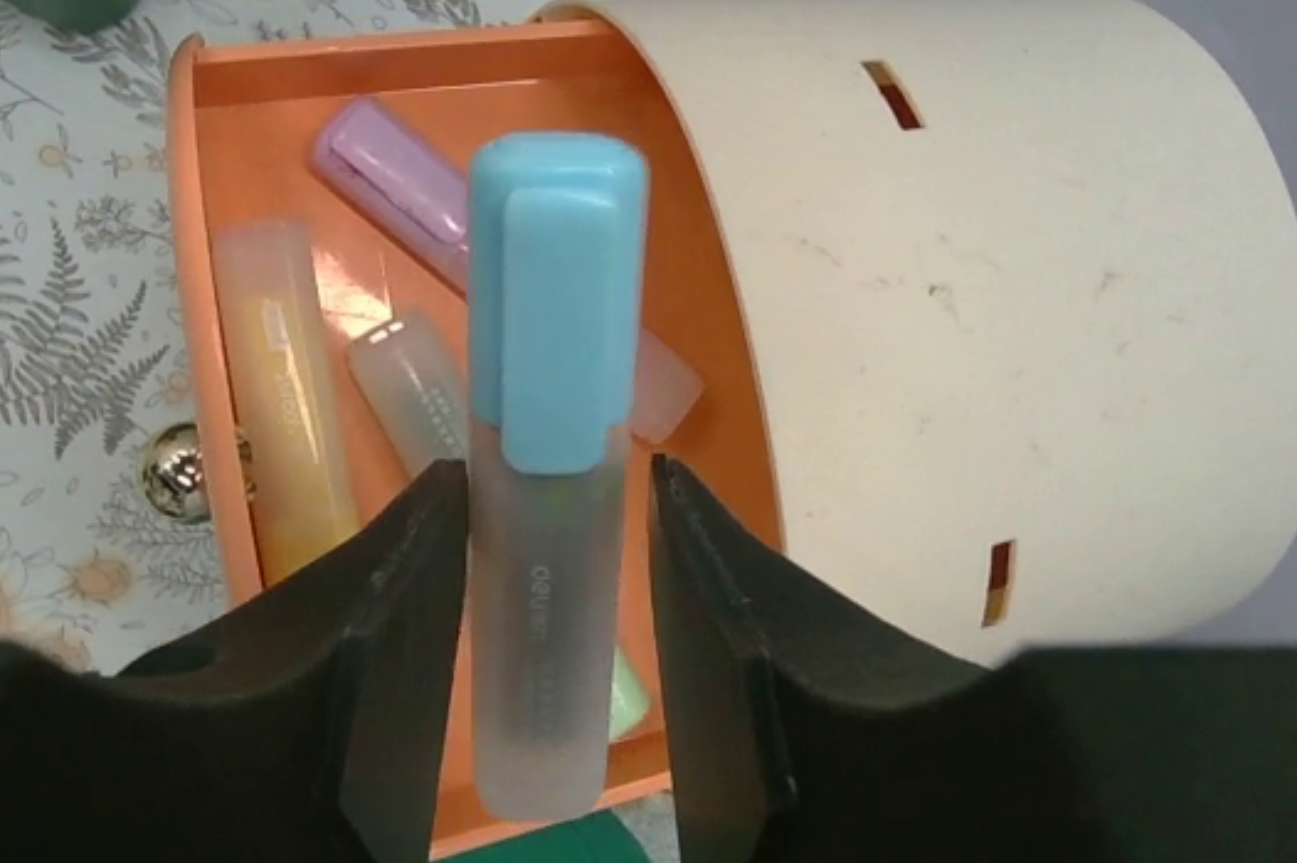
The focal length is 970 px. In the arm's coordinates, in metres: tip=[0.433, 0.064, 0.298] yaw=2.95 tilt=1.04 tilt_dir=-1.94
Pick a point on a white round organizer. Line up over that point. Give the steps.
White round organizer: at (1034, 321)
Spot straight below the gripper: (556, 480)
Gap right in the picture: about 0.118 m
Gap up in the picture: about 0.035 m
Picture right, in the arm's axes = (cos(yaw), sin(yaw)) = (cos(2.95), sin(2.95)) = (-0.982, 0.190)
Picture up, in the arm's axes = (-sin(yaw), cos(yaw)) = (-0.190, -0.982)
Move = gap right * picture right + gap up * picture up = 0.118 * (-0.982, 0.190) + 0.035 * (-0.190, -0.982) = (-0.123, -0.012) m
Goal = tip + move = (0.433, 0.064) + (-0.123, -0.012) = (0.310, 0.052) m
Distance to move = sqrt((-0.123)^2 + (-0.012)^2) = 0.124 m
Already lined up (within 0.02 m)? 0.124 >= 0.02, so no
